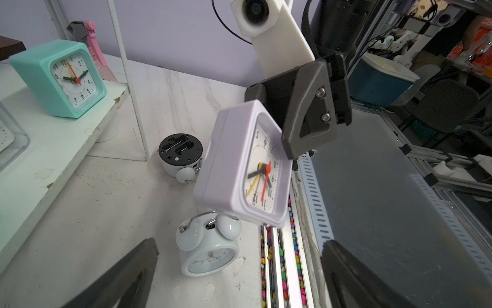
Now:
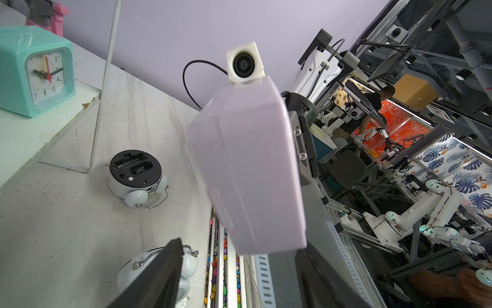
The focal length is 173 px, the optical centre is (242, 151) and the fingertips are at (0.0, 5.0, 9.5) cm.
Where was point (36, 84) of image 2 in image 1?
[72, 89]
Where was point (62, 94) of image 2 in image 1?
[97, 94]
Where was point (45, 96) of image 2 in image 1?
[84, 99]
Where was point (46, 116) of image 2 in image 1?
[88, 115]
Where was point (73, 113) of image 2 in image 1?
[108, 108]
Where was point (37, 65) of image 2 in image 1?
[65, 72]
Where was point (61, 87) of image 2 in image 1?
[95, 89]
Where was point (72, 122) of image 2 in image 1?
[108, 116]
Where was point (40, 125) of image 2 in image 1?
[84, 123]
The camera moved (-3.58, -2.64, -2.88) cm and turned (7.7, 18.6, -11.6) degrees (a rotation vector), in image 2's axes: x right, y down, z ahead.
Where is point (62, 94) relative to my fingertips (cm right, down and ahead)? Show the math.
Match in image 1: (97, 94)
Lens distortion: small
Corrected for the turn = (97, 94) rotated by (-7.7, -18.6, 11.6) degrees = (-3, 56)
Disparity in x = -3 - 62 = -65 px
Pixels from centre = -3 - 242 = -245 px
Depth = (focal length * move right - pixels from centre * move ahead) / disparity = (173 * (-3.58) - (-245) * (-2.88)) / (-65) = (-619.34 - 705.6) / (-65) = -1324.94 / (-65) = 20.4 cm
Right of the camera ~ -21.2 cm
Down from the camera ~ -6.3 cm
From the fingertips = (right, down, depth) - fingertips = (-21.2, -6.3, 20.4) - (0.0, 5.0, 9.5) = (-21.2, -11.3, 10.9) cm
Between the fingers? no
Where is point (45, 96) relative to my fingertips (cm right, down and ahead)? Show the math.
Match in image 1: (84, 99)
Lens distortion: small
Corrected for the turn = (84, 99) rotated by (-7.7, -18.6, 11.6) degrees = (-31, 56)
Disparity in x = -31 - 45 = -76 px
Pixels from centre = -31 - 242 = -273 px
Depth = (focal length * move right - pixels from centre * move ahead) / disparity = (173 * (-3.58) - (-273) * (-2.88)) / (-76) = (-619.34 - 786.24) / (-76) = -1405.58 / (-76) = 18.5 cm
Right of the camera ~ -21.1 cm
Down from the camera ~ -5.5 cm
From the fingertips = (right, down, depth) - fingertips = (-21.1, -5.5, 18.5) - (0.0, 5.0, 9.5) = (-21.1, -10.5, 9.0) cm
Between the fingers? no
